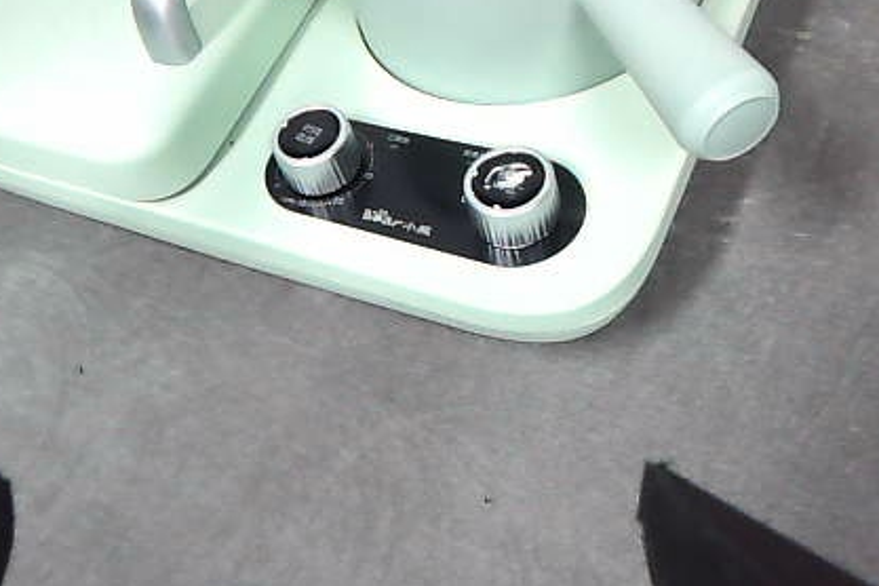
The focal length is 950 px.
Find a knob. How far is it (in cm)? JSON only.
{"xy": [509, 182], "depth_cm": 34.7}
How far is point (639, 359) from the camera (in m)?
0.371
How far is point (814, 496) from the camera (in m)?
0.327
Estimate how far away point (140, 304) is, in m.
0.458
